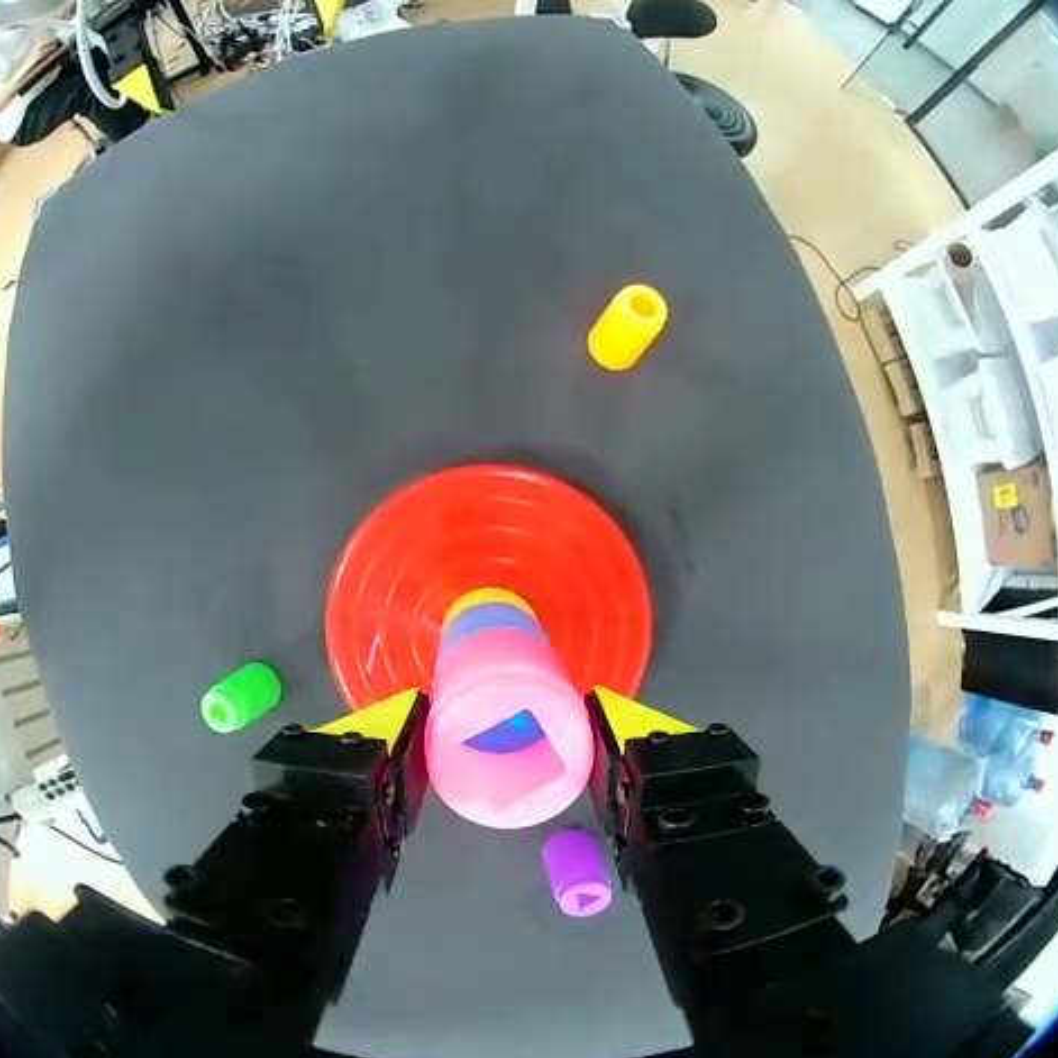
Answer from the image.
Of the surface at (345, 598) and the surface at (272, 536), the surface at (345, 598) is higher.
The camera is 251 millimeters above the table.
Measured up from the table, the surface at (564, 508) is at 22 millimeters.
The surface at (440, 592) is 24 millimeters above the table.
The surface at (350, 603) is 23 millimeters above the table.
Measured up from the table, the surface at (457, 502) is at 21 millimeters.
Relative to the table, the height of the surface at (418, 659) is 24 millimeters.
